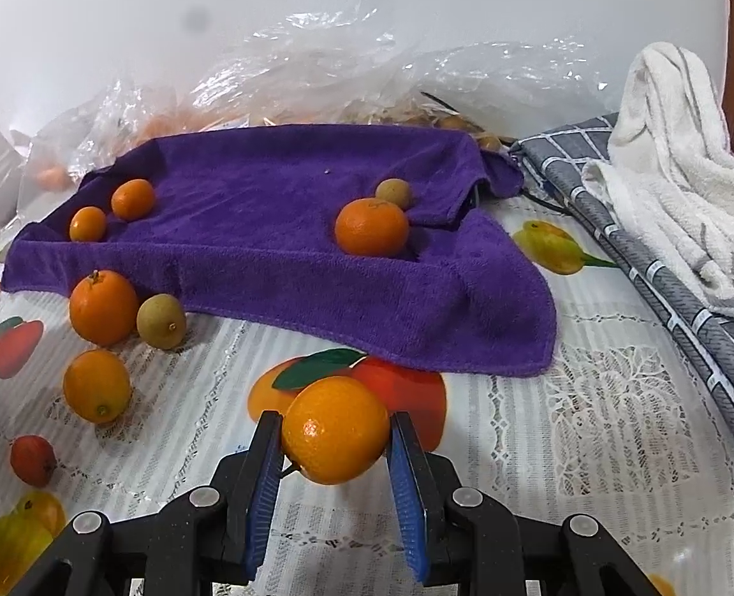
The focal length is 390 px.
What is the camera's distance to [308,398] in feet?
0.359

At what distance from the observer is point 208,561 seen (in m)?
0.057

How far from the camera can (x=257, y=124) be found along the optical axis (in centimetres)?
36.1

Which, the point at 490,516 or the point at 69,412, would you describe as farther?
the point at 69,412

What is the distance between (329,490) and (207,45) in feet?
1.675

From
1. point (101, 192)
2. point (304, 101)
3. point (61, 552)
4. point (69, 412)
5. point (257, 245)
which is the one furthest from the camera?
point (304, 101)

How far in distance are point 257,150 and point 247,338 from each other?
233mm

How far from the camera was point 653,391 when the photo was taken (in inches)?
5.95

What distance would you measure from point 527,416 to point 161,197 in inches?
12.94

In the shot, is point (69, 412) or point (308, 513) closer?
point (308, 513)

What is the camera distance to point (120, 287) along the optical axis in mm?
180

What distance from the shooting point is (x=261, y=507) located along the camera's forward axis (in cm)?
7.4

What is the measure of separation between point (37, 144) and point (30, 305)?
0.703 ft

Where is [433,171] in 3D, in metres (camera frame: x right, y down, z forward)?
(0.054, -0.102, 0.303)

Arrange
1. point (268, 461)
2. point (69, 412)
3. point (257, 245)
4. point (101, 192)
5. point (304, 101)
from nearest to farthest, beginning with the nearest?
point (268, 461), point (69, 412), point (257, 245), point (101, 192), point (304, 101)

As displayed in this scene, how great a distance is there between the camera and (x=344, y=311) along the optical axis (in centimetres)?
17.7

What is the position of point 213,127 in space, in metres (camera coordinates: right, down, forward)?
(-0.159, -0.184, 0.369)

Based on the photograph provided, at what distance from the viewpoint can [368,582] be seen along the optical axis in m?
0.103

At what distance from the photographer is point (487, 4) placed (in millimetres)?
325

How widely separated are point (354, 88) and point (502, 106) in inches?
5.66

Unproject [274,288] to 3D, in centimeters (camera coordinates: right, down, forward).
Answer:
(-4.4, -0.5, 18.4)

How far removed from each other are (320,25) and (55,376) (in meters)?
0.393

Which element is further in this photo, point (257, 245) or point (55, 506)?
point (257, 245)
